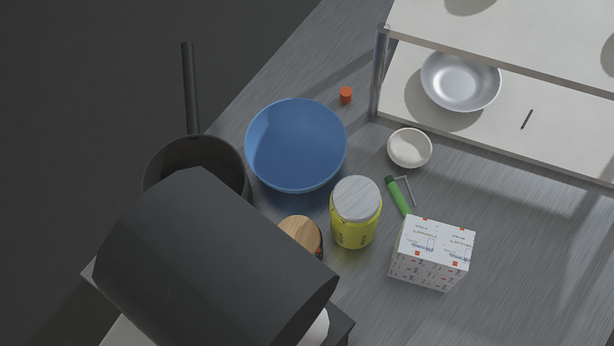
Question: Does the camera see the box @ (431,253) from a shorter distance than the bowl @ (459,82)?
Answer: Yep

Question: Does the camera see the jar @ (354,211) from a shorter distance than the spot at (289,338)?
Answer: Nope

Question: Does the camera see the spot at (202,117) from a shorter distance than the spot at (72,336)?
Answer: Nope

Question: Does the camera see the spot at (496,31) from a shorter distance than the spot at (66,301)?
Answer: Yep

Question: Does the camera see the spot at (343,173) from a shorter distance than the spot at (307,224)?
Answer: Nope

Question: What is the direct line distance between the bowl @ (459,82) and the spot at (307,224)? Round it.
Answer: 41 centimetres

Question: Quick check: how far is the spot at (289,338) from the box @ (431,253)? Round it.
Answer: 49 centimetres

